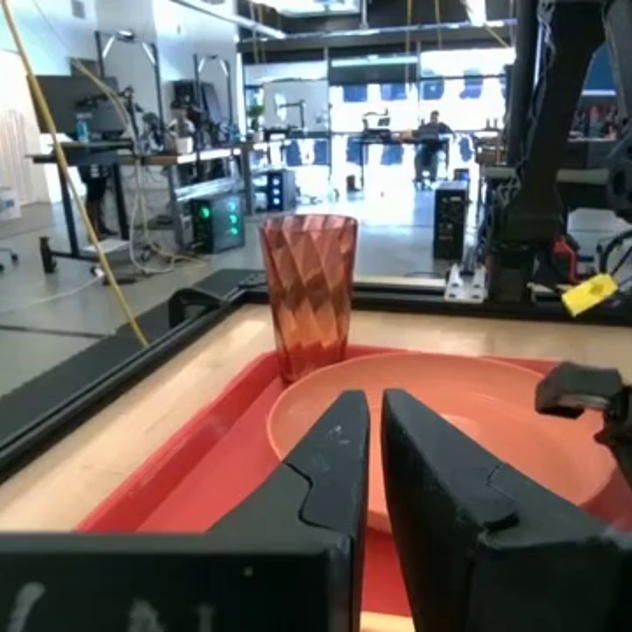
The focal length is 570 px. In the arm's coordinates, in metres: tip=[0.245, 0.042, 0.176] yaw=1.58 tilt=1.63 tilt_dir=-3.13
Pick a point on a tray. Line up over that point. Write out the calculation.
Tray: at (211, 464)
Where the gripper would land: below the picture
Gap right in the picture ≈ -0.105 m
Gap up in the picture ≈ 0.276 m
Picture right, in the arm's axes = (cos(yaw), sin(yaw)) = (cos(1.58), sin(1.58)) = (-0.009, 1.000)
Picture up, in the arm's axes = (-sin(yaw), cos(yaw)) = (-1.000, -0.009)
Move = gap right · picture right + gap up · picture up = -0.105 · (-0.009, 1.000) + 0.276 · (-1.000, -0.009) = (-0.275, -0.107) m
Goal = tip + move = (0.245, 0.042) + (-0.275, -0.107) = (-0.030, -0.065) m
Length of the move = √((-0.275)² + (-0.107)²) = 0.295 m
Lined up already (within 0.02 m)? 0.295 ≥ 0.02, so no
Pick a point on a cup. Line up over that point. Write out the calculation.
Cup: at (309, 243)
Where the gripper would land: below the picture
Gap right in the picture ≈ -0.029 m
Gap up in the picture ≈ 0.382 m
Picture right, in the arm's axes = (cos(yaw), sin(yaw)) = (cos(1.58), sin(1.58)) = (-0.009, 1.000)
Picture up, in the arm's axes = (-sin(yaw), cos(yaw)) = (-1.000, -0.009)
Move = gap right · picture right + gap up · picture up = -0.029 · (-0.009, 1.000) + 0.382 · (-1.000, -0.009) = (-0.382, -0.032) m
Goal = tip + move = (0.245, 0.042) + (-0.382, -0.032) = (-0.137, 0.010) m
Length of the move = √((-0.382)² + (-0.032)²) = 0.383 m
Lined up already (within 0.02 m)? 0.383 ≥ 0.02, so no
